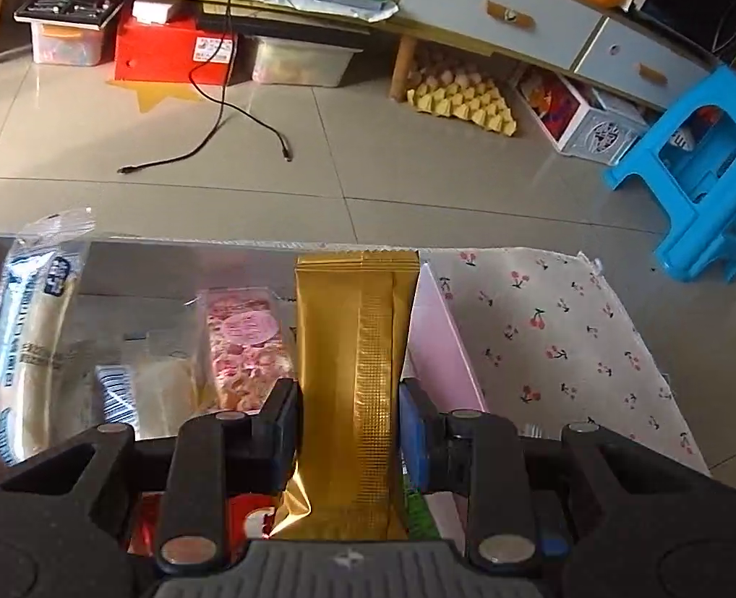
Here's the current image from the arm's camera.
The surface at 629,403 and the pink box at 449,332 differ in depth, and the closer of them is the pink box at 449,332.
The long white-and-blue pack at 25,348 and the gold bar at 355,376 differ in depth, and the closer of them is the gold bar.
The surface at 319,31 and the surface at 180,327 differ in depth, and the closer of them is the surface at 180,327.
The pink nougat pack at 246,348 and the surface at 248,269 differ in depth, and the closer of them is the pink nougat pack at 246,348.
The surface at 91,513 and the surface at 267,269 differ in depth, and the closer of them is the surface at 91,513.
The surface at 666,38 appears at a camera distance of 103.0 centimetres.
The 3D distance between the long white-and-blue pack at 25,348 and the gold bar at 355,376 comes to 12.1 centimetres.
